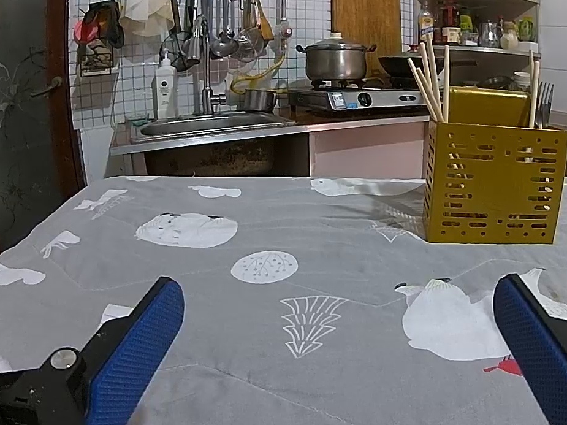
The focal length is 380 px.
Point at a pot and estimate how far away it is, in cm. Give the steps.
Location: (336, 60)
Opposite edges: (305, 61), (367, 60)
Size in the image = sqrt((367 - 305)^2 + (61 - 60)^2) = 62 px
True size: about 23.9 cm
Depth = focal length * true size / size in the image = 380 * 23.9 / 62 = 146.5 cm
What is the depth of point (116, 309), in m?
0.251
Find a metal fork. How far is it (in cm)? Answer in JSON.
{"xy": [545, 103], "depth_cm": 40.4}
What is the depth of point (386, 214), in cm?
45.9
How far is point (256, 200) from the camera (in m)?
0.504
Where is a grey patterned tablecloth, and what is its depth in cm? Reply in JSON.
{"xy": [324, 397], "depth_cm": 19.3}
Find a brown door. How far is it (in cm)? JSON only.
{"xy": [17, 67], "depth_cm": 107.7}
